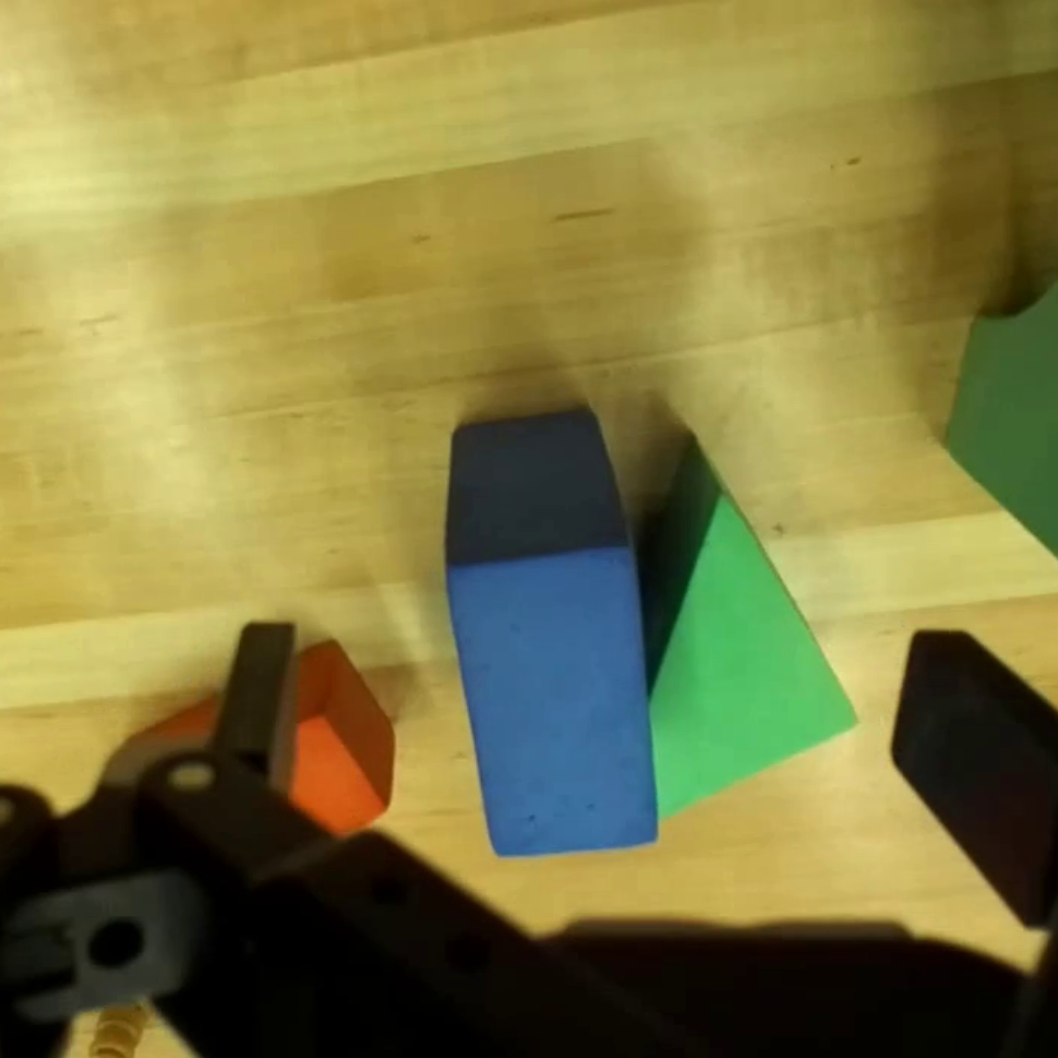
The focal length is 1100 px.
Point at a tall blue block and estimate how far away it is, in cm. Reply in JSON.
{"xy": [547, 615], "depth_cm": 21.7}
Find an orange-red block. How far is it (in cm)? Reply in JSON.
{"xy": [345, 740], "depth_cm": 27.9}
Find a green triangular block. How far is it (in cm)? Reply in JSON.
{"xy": [748, 698], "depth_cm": 26.6}
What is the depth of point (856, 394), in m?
0.271
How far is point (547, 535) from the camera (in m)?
0.219
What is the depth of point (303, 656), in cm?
30.9
